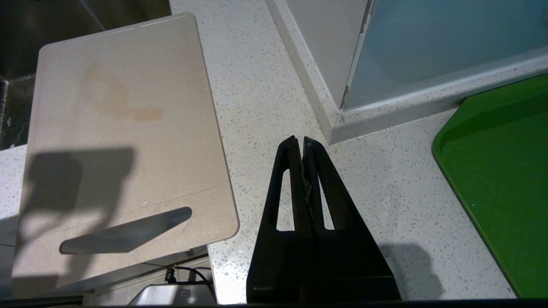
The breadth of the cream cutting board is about 27.4 cm.
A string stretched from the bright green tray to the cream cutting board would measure 50.1 cm.
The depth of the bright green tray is 34.3 cm.
